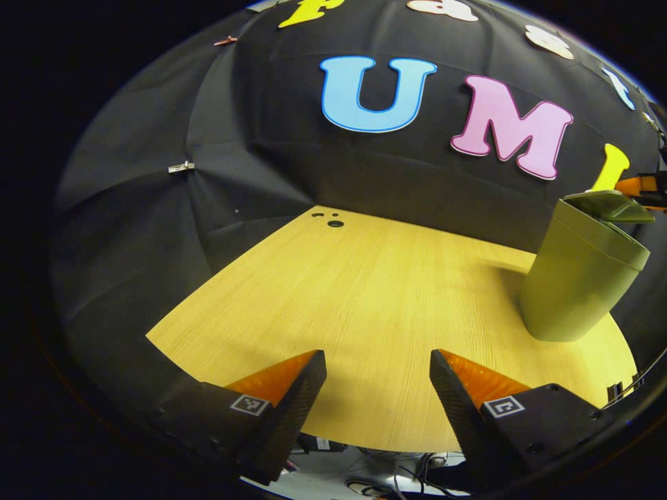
viewer distance to the surface at column 242, row 315 = 36 cm
the surface at column 324, row 193 observed depth = 77 cm
lens-to-surface at column 514, row 183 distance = 48 cm
depth of the surface at column 410, row 201 = 67 cm
the surface at column 306, row 262 distance from lens = 53 cm
the surface at column 222, row 212 z-depth = 75 cm
measured distance the surface at column 306, row 262 to the surface at column 324, row 193 = 36 cm
point-to-point distance the surface at column 242, row 315–the surface at column 222, row 212 = 54 cm
